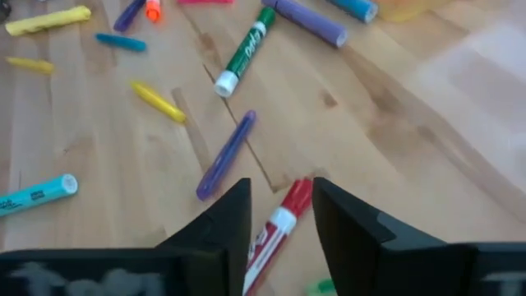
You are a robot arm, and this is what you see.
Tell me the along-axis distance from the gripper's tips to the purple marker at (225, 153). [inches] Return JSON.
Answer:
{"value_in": 4.3}
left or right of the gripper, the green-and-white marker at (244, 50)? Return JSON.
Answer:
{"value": "left"}
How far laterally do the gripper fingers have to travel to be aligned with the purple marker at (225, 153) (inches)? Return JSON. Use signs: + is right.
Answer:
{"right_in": -1.6}
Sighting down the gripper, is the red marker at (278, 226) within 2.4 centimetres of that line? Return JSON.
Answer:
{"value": false}
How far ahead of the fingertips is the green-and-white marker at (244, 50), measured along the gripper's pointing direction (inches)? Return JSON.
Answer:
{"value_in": 7.4}
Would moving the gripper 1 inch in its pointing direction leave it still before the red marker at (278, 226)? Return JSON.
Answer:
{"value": true}
